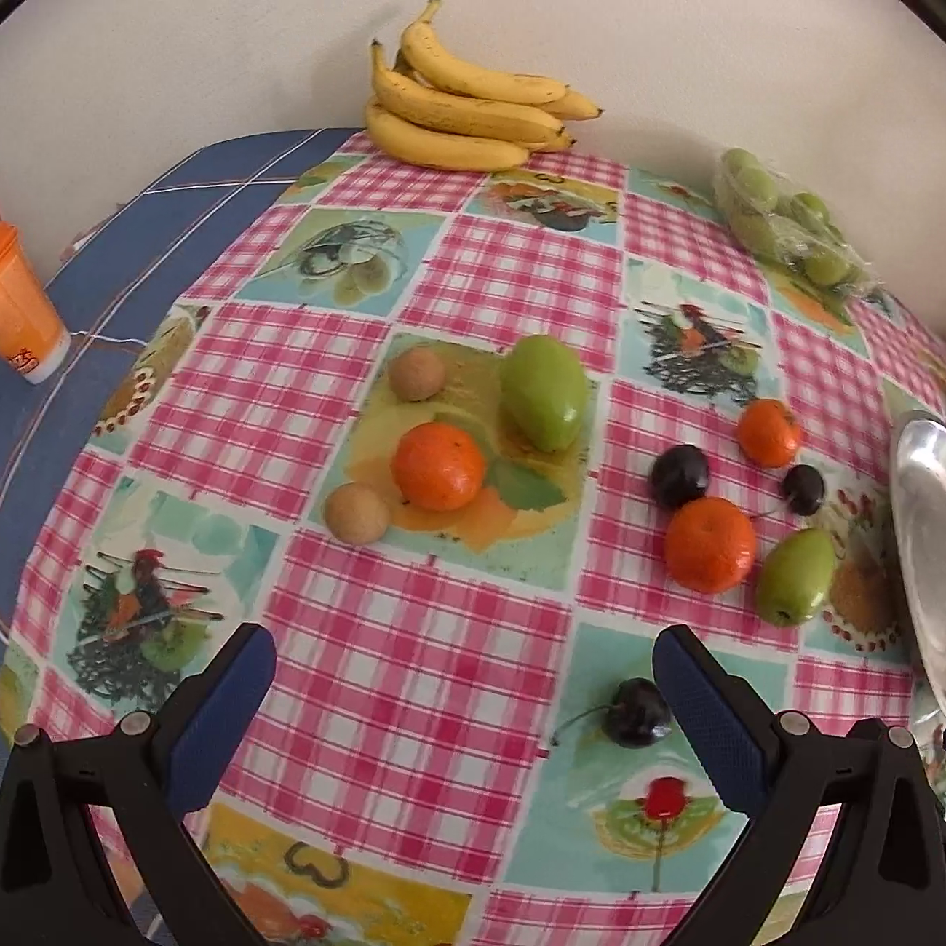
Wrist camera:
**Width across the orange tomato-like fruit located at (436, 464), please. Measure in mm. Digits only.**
37

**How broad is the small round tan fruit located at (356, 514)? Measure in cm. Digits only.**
2.4

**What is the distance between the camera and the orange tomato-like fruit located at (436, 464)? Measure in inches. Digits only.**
6.7

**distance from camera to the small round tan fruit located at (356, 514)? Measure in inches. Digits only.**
6.7

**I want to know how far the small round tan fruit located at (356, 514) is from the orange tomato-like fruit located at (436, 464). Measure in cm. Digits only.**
3.7

